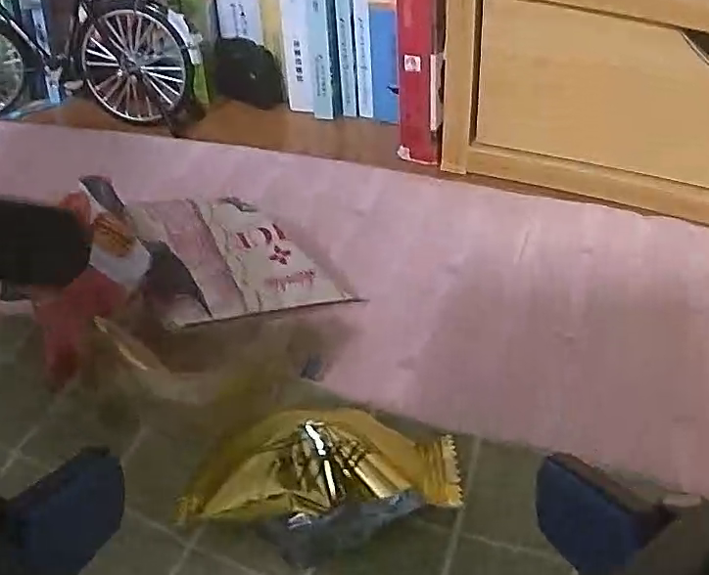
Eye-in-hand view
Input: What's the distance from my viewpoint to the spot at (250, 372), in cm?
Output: around 18.4 centimetres
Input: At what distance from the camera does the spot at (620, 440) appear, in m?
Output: around 0.184 metres
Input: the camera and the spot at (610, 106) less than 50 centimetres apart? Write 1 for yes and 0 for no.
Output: 1
